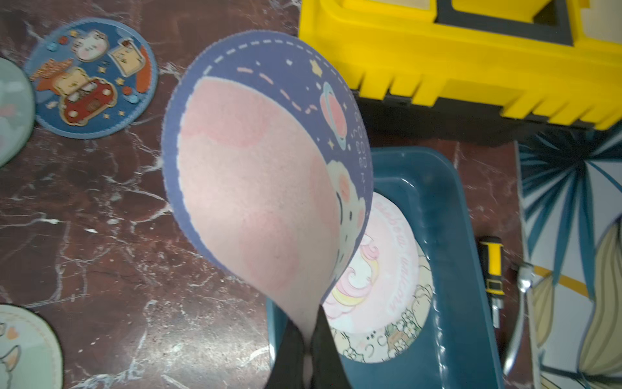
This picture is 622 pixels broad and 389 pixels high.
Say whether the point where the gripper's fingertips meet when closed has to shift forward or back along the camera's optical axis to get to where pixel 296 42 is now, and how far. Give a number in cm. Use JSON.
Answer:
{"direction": "forward", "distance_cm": 2.5}

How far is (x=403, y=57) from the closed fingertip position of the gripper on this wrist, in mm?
203

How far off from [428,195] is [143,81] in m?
0.455

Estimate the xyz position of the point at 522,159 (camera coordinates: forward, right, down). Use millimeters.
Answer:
(419, 418, -58)

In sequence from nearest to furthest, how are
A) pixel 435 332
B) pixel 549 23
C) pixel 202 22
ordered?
pixel 549 23, pixel 435 332, pixel 202 22

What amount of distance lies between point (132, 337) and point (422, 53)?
43.6 cm

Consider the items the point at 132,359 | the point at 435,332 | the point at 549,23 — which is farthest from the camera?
the point at 435,332

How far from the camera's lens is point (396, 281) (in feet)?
0.987

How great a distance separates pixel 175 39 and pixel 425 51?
37.0cm

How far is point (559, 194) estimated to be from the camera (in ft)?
1.173

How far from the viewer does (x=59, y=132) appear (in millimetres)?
308

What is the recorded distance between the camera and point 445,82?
20.4 centimetres

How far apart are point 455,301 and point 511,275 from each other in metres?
0.131

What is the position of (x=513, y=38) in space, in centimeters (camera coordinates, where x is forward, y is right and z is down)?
(18.2, 17.4, -11.8)

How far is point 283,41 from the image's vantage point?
0.115 m

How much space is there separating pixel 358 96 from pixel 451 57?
0.081 metres

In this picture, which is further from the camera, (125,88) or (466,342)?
(125,88)

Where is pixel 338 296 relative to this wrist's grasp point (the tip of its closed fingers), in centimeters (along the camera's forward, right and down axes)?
(19.8, 4.4, 8.1)

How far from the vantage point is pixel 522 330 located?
0.307 metres

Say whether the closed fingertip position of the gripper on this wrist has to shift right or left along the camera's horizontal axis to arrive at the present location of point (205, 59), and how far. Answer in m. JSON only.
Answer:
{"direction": "left", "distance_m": 0.041}

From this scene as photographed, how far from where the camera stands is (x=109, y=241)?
0.962 ft

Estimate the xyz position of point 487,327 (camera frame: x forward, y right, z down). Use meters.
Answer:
(0.248, 0.207, 0.144)

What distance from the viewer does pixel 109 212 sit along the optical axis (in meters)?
0.299

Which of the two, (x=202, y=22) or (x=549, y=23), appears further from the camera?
(x=202, y=22)

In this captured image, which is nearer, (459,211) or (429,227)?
(459,211)

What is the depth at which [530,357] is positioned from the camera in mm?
320

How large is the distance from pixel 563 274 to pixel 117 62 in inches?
29.90
